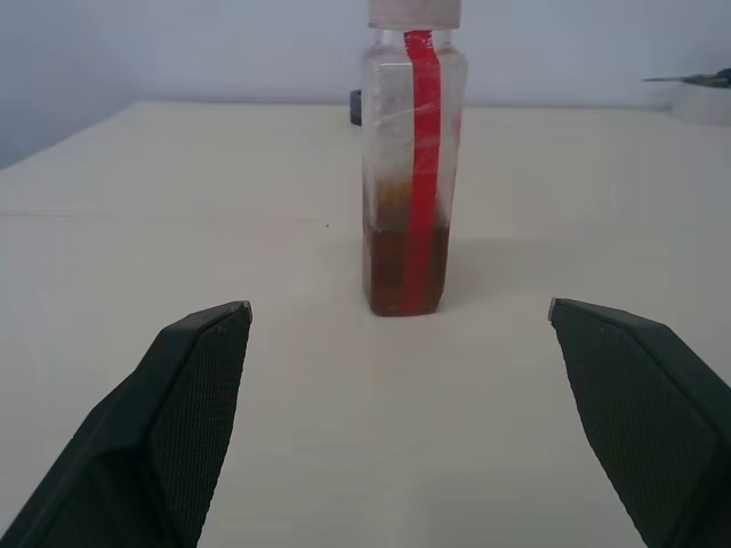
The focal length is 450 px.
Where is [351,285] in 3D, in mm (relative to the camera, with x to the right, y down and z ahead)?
(-8, 5, 266)

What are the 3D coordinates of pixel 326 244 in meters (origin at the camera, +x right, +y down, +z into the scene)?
(-0.026, -0.022, 0.306)

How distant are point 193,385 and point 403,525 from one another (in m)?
0.10

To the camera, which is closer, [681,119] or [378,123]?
[378,123]

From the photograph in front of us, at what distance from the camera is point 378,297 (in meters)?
0.24

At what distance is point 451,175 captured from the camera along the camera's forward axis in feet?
0.69

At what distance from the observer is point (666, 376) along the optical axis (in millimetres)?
66

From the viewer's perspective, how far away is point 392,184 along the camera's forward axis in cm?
20.7

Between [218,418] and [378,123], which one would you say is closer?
[218,418]

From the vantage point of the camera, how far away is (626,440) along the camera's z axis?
0.07 m

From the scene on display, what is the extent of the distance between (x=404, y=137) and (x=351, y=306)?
9.8cm

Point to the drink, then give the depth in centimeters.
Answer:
(402, 265), 22.7 centimeters

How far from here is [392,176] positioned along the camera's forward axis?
0.20 meters

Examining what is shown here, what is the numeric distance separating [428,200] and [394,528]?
137 millimetres

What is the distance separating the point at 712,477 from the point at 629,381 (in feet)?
0.06

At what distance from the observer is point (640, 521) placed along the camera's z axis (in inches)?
2.73

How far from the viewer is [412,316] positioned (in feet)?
0.80

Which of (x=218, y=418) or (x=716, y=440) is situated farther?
(x=218, y=418)
